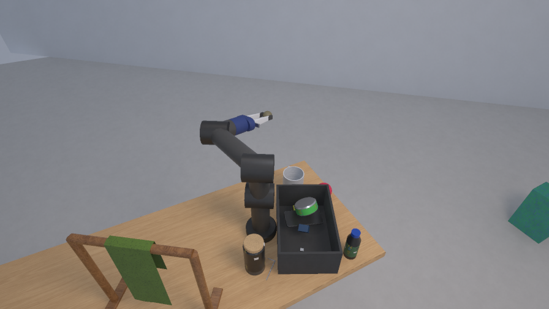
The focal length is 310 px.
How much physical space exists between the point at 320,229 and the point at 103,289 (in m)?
0.728

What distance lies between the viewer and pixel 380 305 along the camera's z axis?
1.652 m

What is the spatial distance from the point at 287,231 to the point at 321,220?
13.5 centimetres

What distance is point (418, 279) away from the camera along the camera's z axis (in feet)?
5.793

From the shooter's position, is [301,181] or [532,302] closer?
[301,181]

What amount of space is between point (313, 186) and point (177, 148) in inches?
71.88

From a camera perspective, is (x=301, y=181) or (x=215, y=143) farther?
(x=301, y=181)

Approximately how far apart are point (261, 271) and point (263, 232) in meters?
0.142

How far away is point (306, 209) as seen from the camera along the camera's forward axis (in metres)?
1.096

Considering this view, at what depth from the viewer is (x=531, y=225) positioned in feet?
6.407

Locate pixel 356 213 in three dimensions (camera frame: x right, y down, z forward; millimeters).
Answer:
(577, 410, 2137)

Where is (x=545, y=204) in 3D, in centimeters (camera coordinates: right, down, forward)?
(163.9, 30.2, 184.5)

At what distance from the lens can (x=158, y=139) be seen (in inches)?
109.43

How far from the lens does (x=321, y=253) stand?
3.095 ft

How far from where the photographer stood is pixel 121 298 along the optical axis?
94.8cm

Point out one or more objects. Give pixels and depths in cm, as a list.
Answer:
- jar (254, 254): 93.2 cm
- phone (302, 220): 113.7 cm
- bottle (352, 244): 100.5 cm

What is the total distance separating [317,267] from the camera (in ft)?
3.261

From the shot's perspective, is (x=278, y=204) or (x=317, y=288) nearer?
(x=317, y=288)
